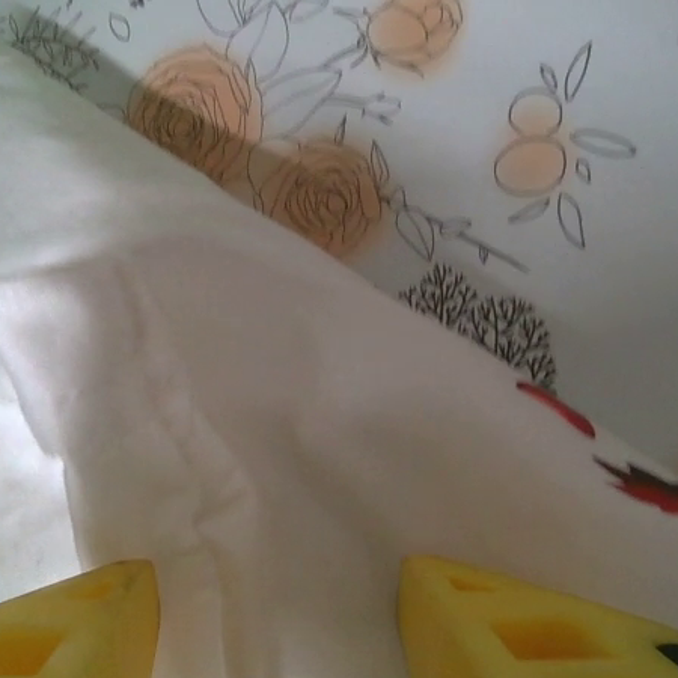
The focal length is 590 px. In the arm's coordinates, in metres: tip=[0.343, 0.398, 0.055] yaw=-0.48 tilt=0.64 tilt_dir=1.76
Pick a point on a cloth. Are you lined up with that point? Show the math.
Cloth: at (255, 425)
Spot straight below the gripper: (283, 581)
Gap right in the image: about -0.006 m
Gap up in the image: about 0.025 m
Image right, in the arm's axes = (cos(yaw), sin(yaw)) = (cos(-0.48), sin(-0.48)) = (0.887, -0.462)
Image up, in the arm's axes = (-sin(yaw), cos(yaw)) = (0.462, 0.887)
Move = gap right * image right + gap up * image up = -0.006 * (0.887, -0.462) + 0.025 * (0.462, 0.887) = (0.006, 0.025) m
New position = tip + move = (0.343, 0.398) + (0.006, 0.025) = (0.349, 0.423) m
Distance to move = sqrt(0.006^2 + 0.025^2) = 0.026 m
Lined up (within 0.02 m)? 0.026 >= 0.02, so no
